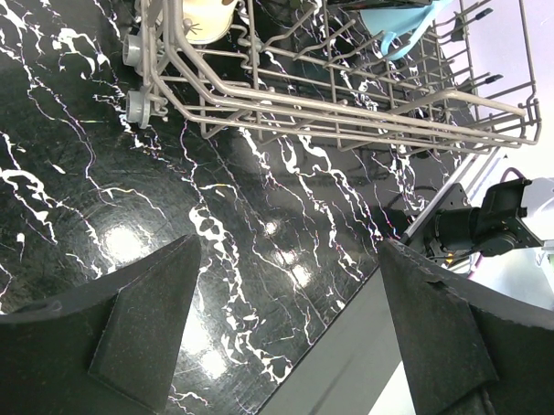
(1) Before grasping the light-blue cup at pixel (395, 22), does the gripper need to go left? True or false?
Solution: false
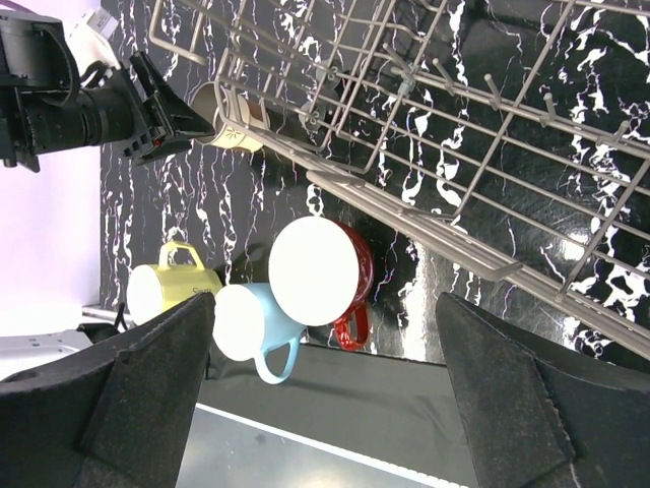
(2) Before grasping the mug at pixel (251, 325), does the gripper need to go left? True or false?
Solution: true
